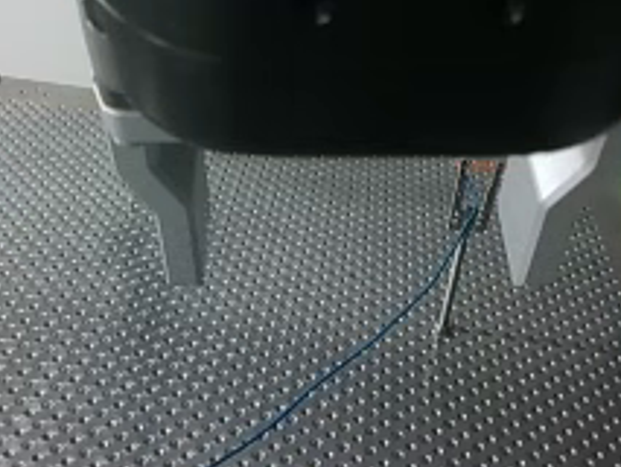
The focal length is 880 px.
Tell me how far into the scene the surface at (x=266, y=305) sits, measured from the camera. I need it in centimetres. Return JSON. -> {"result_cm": 78.0}
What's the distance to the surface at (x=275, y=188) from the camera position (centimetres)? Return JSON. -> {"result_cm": 95.5}
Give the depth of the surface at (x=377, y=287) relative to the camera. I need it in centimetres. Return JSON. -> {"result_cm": 82.1}
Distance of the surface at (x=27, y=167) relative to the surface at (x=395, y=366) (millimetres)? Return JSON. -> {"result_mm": 462}
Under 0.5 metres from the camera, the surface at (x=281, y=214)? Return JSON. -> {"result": false}
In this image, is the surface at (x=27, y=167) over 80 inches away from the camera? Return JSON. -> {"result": false}
